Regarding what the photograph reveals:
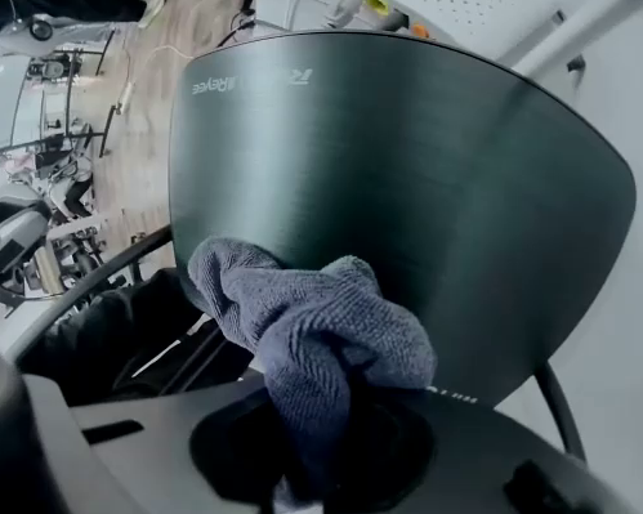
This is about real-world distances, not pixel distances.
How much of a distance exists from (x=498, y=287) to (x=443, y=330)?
1.22 inches

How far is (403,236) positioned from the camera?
0.073 m

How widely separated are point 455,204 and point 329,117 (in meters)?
0.058

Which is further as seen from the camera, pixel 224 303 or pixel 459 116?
pixel 224 303

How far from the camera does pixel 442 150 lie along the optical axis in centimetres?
6.0

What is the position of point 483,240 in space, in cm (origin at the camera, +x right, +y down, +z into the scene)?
(6.4, -0.8, 6.3)

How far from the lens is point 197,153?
0.291 feet

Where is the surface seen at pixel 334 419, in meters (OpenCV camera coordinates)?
(0.005, 0.064, 0.062)

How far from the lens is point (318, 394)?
64 mm

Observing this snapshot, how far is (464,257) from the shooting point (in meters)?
0.067

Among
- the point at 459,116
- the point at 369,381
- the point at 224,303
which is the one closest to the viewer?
the point at 459,116

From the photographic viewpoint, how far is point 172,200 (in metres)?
0.103

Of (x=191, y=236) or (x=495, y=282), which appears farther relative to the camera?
(x=191, y=236)

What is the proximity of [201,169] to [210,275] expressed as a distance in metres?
0.057

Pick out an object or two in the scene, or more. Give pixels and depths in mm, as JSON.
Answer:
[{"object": "bunched grey-blue cloth", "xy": [317, 323], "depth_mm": 71}, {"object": "black router", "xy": [419, 137], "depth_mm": 61}]

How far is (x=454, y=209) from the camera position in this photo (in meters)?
0.064

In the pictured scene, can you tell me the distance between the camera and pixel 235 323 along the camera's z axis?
0.302ft
